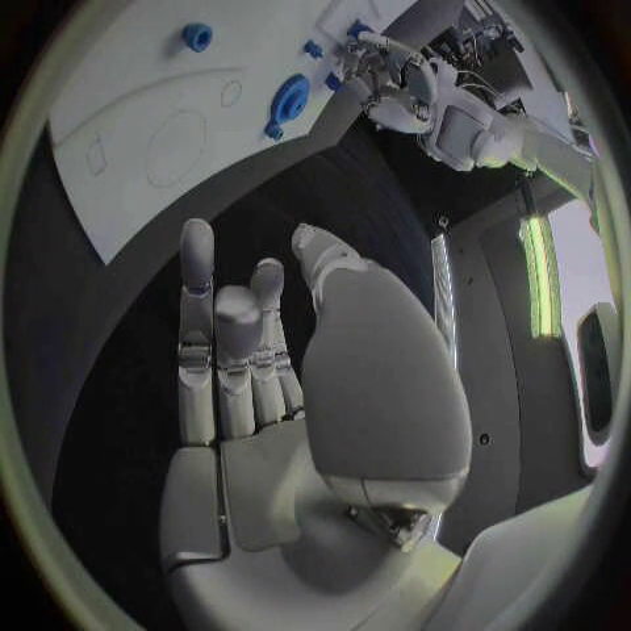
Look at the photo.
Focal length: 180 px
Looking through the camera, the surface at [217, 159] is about 161 millimetres away.
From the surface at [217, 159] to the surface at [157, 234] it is 107 millimetres.
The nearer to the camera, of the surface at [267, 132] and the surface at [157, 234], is the surface at [157, 234].
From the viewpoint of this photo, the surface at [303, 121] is 248 millimetres away.
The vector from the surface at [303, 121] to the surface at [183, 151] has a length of 237 millimetres.
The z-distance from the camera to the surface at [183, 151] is 109 millimetres.
